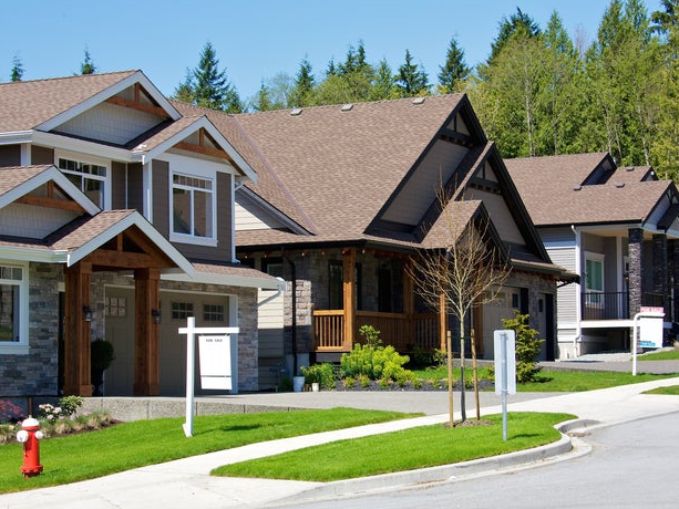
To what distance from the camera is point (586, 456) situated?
1671 centimetres

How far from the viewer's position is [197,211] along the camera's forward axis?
29.4 metres

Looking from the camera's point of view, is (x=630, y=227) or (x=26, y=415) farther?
(x=630, y=227)

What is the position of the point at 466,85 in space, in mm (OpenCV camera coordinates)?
(8239, -10925, 76809)

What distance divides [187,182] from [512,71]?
48473 mm

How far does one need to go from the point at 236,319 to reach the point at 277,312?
2.76 metres

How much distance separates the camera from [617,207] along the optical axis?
45269mm

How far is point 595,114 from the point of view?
72.6 m

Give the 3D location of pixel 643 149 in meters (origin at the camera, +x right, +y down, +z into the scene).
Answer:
(18.67, -6.44, 72.99)

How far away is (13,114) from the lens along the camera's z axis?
26.2 meters

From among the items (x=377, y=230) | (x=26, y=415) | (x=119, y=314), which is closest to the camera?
(x=26, y=415)

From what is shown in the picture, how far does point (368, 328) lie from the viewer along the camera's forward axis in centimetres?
3109

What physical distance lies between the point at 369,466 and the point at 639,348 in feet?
104

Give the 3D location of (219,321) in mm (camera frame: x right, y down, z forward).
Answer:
(-3000, 1681, 29836)

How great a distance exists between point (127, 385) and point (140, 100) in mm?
6736

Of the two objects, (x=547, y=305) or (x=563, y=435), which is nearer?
(x=563, y=435)

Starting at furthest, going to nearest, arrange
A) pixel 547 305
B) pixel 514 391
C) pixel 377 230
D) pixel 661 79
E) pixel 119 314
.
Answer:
pixel 661 79
pixel 547 305
pixel 377 230
pixel 119 314
pixel 514 391

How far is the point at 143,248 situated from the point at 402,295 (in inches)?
439

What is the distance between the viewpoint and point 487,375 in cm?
2896

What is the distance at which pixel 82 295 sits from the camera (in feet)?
77.5

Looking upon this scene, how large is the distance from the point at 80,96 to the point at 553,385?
1271 centimetres

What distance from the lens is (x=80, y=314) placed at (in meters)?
23.5

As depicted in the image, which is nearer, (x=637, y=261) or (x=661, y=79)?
(x=637, y=261)
